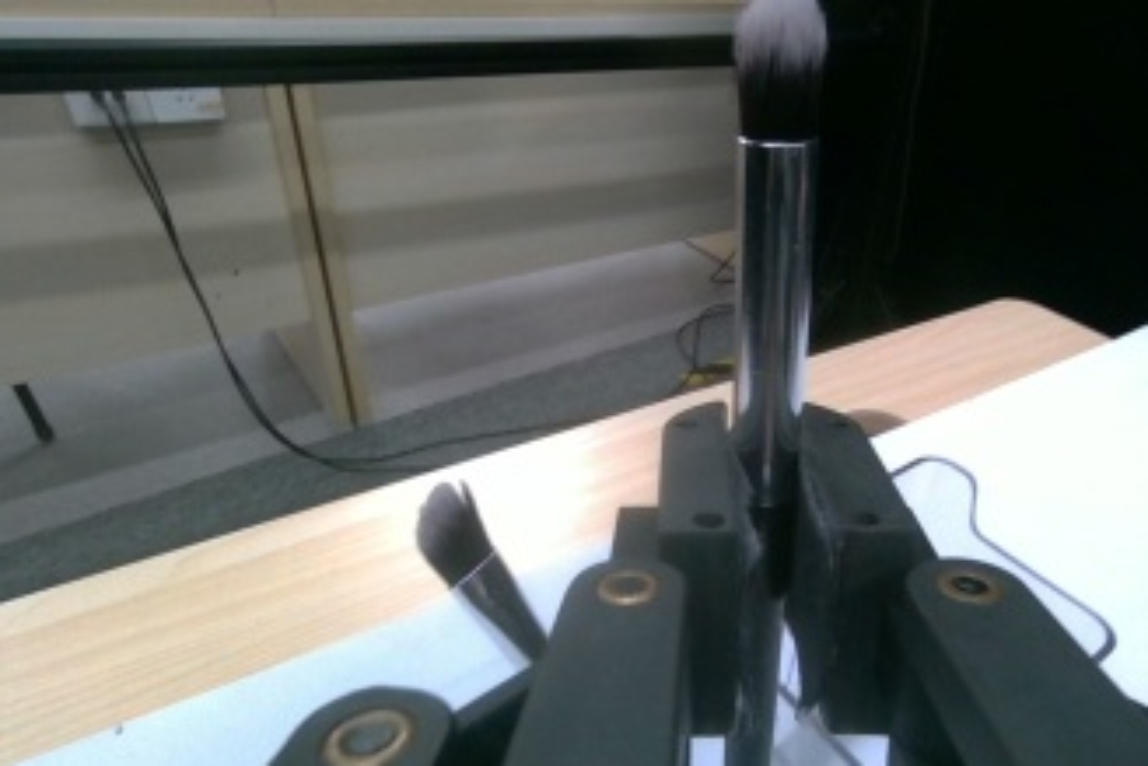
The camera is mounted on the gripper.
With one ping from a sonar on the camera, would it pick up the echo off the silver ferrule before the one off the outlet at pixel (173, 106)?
yes
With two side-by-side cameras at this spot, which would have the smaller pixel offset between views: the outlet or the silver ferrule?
the outlet
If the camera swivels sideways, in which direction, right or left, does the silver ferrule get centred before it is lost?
right
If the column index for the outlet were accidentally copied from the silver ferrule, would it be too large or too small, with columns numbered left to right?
too large
